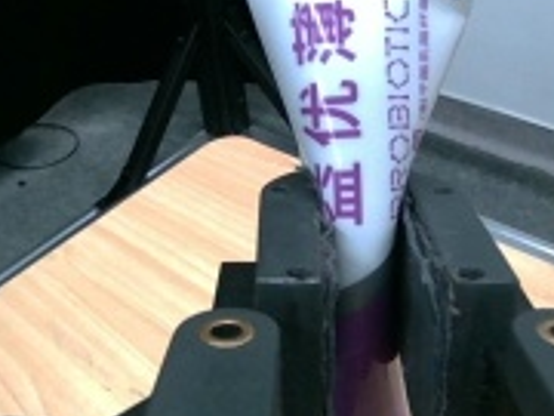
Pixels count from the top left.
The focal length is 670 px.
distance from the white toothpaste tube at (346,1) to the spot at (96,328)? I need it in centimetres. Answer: 34.1
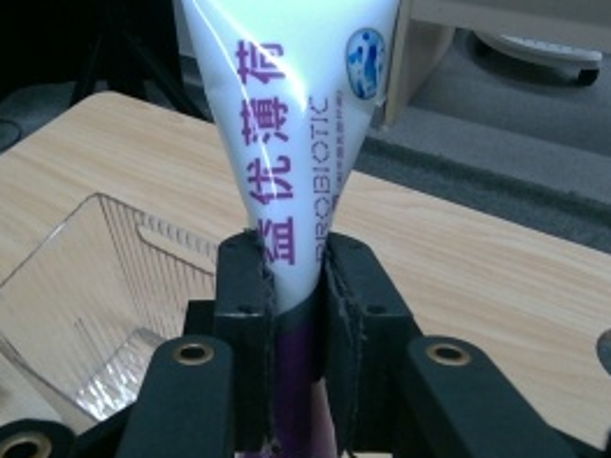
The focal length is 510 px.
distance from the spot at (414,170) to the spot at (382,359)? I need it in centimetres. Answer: 137.4
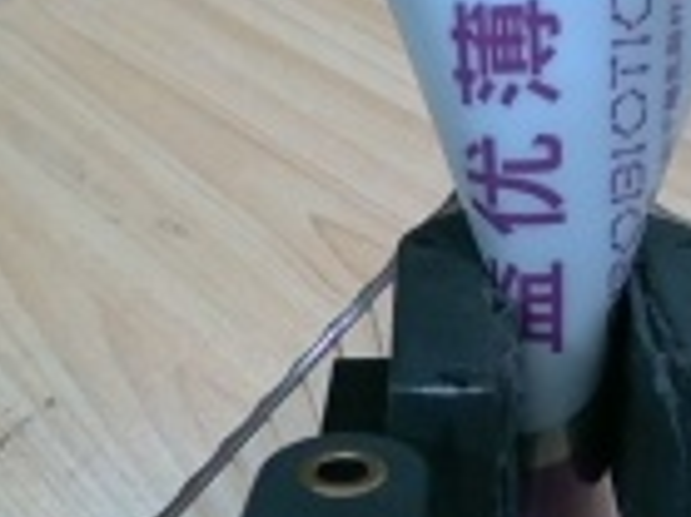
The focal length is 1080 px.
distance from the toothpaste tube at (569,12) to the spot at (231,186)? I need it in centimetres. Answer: 23.4
